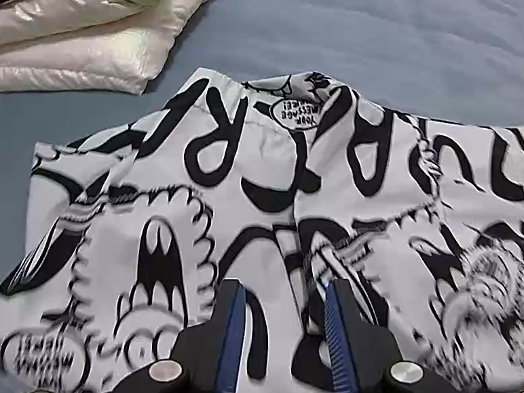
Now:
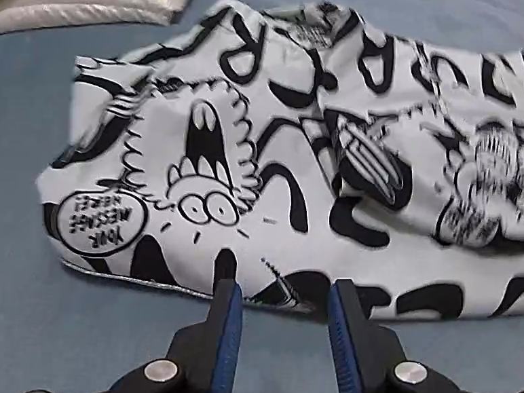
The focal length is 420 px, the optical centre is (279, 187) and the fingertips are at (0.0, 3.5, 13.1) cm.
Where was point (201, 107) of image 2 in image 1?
[156, 225]
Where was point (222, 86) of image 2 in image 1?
[182, 196]
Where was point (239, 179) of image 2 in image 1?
[196, 310]
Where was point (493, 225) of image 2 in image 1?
[476, 378]
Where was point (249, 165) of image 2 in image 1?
[209, 292]
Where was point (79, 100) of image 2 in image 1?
[35, 199]
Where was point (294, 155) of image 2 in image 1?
[263, 275]
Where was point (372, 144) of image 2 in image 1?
[348, 274]
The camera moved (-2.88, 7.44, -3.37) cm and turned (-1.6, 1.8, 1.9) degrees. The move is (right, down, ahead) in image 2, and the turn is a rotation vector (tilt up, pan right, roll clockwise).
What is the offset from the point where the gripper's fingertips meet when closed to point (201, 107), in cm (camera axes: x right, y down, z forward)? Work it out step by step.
Match in image 1: (156, 225)
Lens distortion: small
With the camera's turn undone = (156, 225) rotated by (1.6, -1.8, -1.9) degrees = (143, 218)
Parallax in y = 218 - 107 = 111 px
Pixels from centre = 218 - 187 = 31 px
Depth = (focal length * move down - pixels from centre * move ahead) / parallax = (420 * 7.44 - 31 * (-3.37)) / 111 = (3124.8 - (-104.47)) / 111 = 3229.27 / 111 = 29.1 cm
Right of the camera: about -5.5 cm
Down from the camera: about -5.7 cm
Offset = (right, down, depth) - fingertips = (-5.5, -5.7, 29.1) - (0.0, 3.5, 13.1) = (-5.5, -9.2, 16.0) cm
Between the fingers? no
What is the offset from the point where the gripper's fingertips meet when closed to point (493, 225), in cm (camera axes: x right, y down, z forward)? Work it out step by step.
Match in image 1: (476, 378)
Lens distortion: too large to triangulate
Depth by eye: about 25.5 cm
Right of the camera: about 14.4 cm
Down from the camera: about 2.5 cm
Offset = (right, down, depth) - fingertips = (14.4, 2.5, 25.5) - (0.0, 3.5, 13.1) = (14.4, -1.0, 12.4) cm
Between the fingers? no
